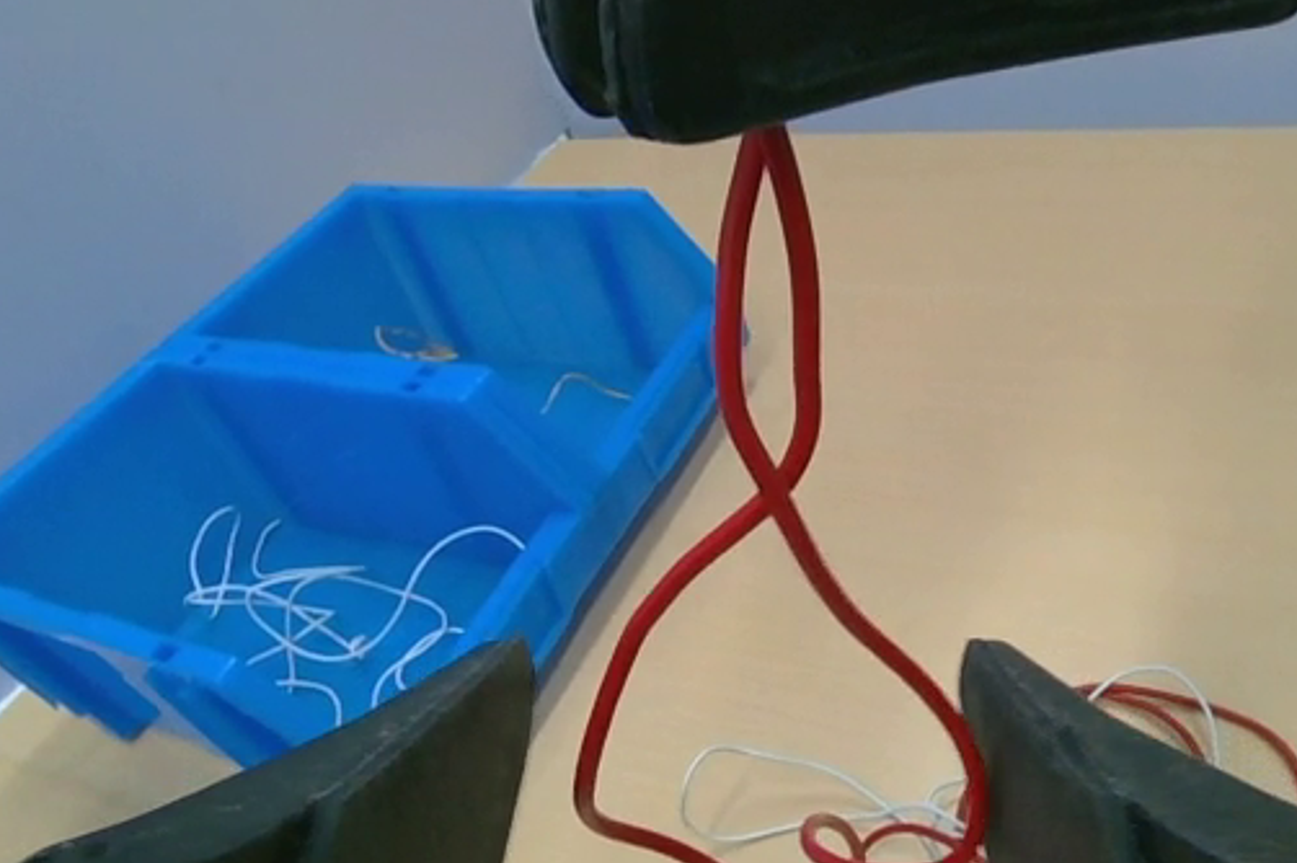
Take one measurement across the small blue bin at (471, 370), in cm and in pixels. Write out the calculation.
Actual size ≈ 34.8 cm
Opposite edges: (97, 717), (679, 232)
Apparent size = √((679 - 97)² + (717 - 232)²) = 758 px
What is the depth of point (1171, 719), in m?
0.369
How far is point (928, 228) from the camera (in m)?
0.625
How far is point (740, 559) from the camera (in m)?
0.466
